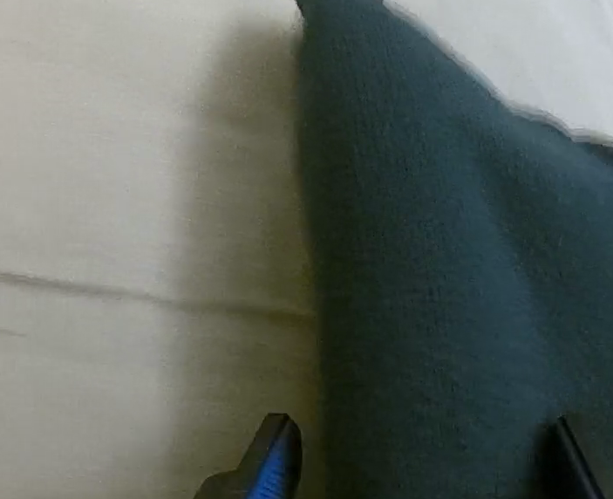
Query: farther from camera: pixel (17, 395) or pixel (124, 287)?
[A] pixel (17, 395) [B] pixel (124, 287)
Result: B
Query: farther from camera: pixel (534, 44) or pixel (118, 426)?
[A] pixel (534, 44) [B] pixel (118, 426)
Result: A
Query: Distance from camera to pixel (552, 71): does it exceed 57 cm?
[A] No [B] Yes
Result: A
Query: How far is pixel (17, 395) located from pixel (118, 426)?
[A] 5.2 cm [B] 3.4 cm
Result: B
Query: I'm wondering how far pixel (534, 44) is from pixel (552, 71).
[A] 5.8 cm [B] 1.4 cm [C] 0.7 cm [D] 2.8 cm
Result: D
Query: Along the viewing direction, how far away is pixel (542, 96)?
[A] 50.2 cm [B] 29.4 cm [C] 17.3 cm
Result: B
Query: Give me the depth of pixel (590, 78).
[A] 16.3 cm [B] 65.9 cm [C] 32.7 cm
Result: C
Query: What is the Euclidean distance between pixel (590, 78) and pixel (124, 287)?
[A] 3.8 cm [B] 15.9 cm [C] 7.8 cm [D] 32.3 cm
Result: D
